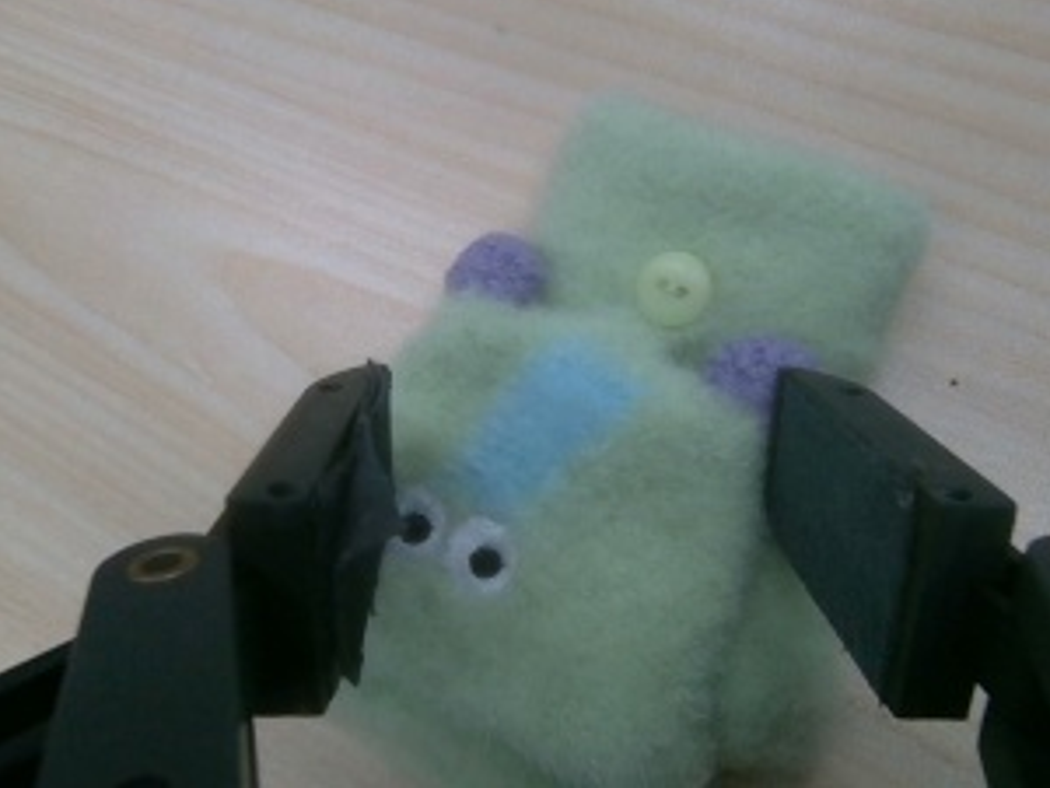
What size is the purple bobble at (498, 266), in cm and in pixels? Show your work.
True size ≈ 1.4 cm
Endpoints: (460, 259), (543, 276)
Size in the image = sqrt((543 - 460)^2 + (276 - 259)^2) = 85 px
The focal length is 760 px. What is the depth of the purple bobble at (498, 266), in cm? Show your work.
Depth = focal length * true size / size in the image = 760 * 1.4 / 85 = 12.5 cm
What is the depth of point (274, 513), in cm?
6.8
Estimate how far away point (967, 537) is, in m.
0.066
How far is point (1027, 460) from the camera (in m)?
0.123
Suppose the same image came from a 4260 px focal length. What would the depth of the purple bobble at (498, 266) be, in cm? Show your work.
Depth = focal length * true size / size in the image = 4260 * 1.4 / 85 = 70.2 cm
